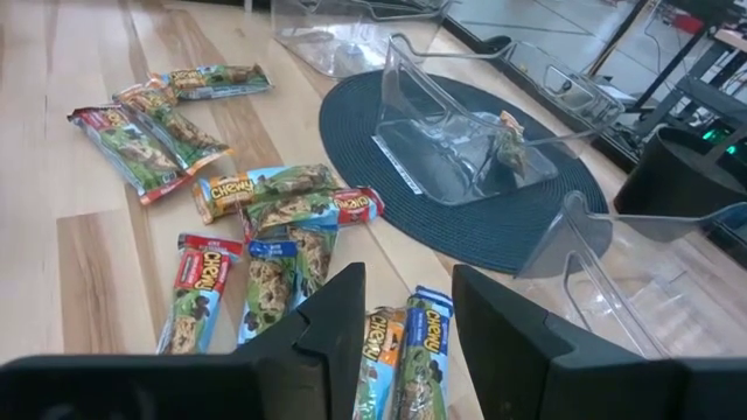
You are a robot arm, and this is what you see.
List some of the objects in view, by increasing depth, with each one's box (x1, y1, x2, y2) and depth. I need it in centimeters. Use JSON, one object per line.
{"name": "granola bar", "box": [392, 286, 453, 420], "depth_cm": 23.4}
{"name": "granola bar", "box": [352, 307, 406, 420], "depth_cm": 25.1}
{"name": "granola bar", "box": [156, 235, 243, 355], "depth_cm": 25.5}
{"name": "granola bar", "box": [238, 240, 296, 344], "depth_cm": 26.9}
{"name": "granola bar", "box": [287, 225, 338, 307], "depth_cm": 28.0}
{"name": "granola bar", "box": [193, 164, 337, 224], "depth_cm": 29.9}
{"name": "granola bar", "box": [68, 105, 189, 204], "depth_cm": 30.8}
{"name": "granola bar", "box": [240, 187, 384, 243], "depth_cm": 32.8}
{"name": "granola bar", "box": [113, 79, 233, 175], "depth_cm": 34.2}
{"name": "dark blue round placemat", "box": [320, 71, 608, 273], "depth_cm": 38.6}
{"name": "clear plastic bin", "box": [509, 191, 747, 359], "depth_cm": 39.4}
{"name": "clear plastic bin", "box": [374, 35, 623, 205], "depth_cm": 40.3}
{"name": "granola bar", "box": [152, 64, 272, 99], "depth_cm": 40.4}
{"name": "clear plastic bin", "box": [272, 0, 451, 78], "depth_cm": 51.5}

